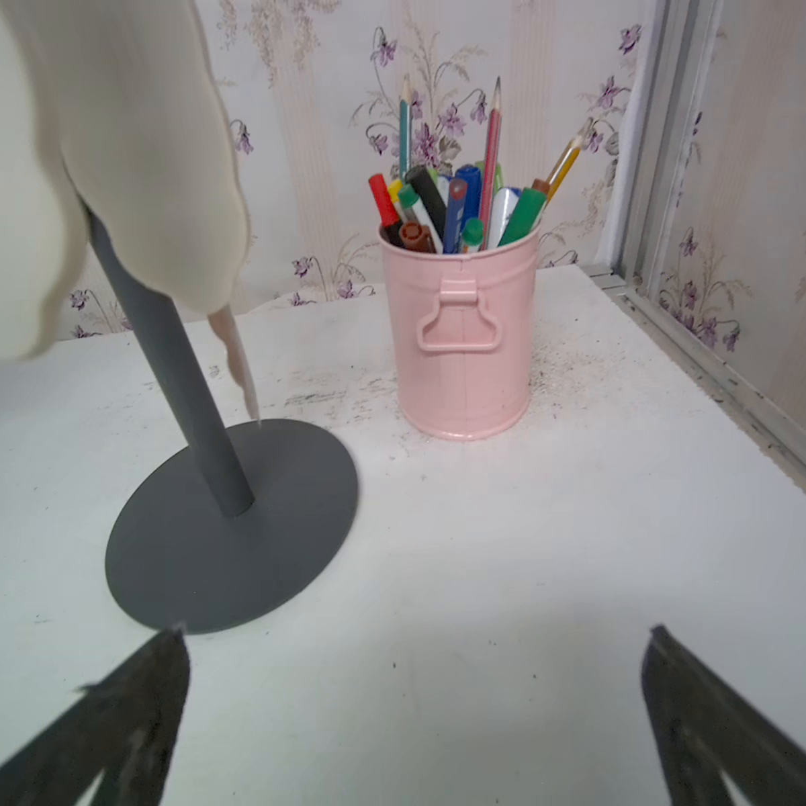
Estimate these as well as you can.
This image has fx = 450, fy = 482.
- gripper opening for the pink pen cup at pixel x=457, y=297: 8.2 centimeters.
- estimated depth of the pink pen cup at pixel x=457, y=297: 23.0 centimeters.
